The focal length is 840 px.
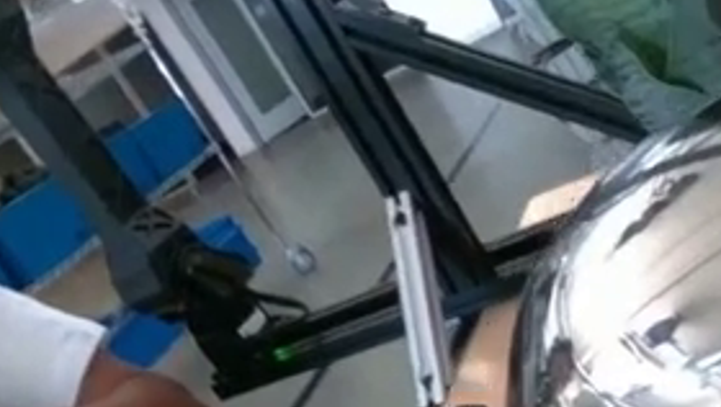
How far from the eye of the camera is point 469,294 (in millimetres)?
605

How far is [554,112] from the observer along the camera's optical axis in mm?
530

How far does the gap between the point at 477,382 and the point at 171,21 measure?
4.140 metres

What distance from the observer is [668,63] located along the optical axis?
40.1 centimetres

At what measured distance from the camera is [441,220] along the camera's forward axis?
0.592 metres

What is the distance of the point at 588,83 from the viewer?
1.713ft

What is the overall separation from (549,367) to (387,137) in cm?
49.1

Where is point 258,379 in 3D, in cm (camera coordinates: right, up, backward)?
(-8.8, -15.5, -72.9)

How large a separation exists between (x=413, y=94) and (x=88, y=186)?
0.845ft

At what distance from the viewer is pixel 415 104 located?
0.581 meters

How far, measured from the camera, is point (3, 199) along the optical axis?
3.178 meters

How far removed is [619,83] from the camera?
423 mm

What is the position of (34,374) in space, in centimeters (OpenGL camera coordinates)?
(-21.6, -11.5, -56.3)

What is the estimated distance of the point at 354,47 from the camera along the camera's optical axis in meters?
0.555

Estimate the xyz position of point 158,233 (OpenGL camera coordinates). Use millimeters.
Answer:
(-158, -25, -676)
